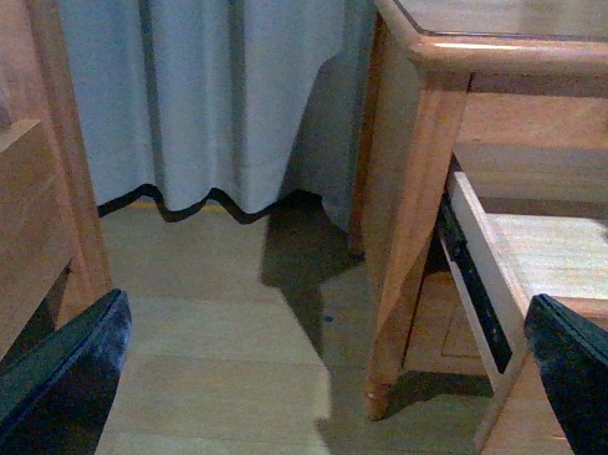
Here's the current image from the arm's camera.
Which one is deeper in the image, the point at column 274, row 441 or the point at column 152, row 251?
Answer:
The point at column 152, row 251.
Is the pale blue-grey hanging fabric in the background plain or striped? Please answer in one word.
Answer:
Plain
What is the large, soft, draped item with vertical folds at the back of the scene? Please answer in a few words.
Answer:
A hanging curtain
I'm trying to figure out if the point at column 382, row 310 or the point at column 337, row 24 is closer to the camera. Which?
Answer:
The point at column 382, row 310.
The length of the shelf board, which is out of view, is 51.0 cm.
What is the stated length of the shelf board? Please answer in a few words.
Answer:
51.0 cm
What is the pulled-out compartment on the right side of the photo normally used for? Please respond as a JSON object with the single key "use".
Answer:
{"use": "storing items"}
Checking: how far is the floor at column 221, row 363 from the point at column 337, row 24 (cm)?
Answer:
Around 55.1 cm.
